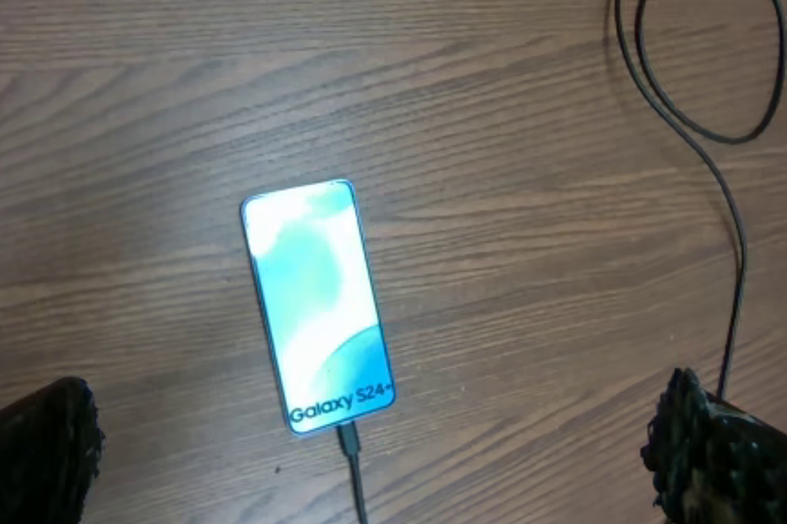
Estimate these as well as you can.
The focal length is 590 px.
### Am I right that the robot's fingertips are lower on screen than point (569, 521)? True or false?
false

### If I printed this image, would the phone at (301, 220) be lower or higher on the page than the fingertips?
higher

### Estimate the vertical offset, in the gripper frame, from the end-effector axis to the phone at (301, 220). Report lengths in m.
0.108 m down

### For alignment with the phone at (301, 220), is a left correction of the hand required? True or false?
true

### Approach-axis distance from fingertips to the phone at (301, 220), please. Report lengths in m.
0.274 m

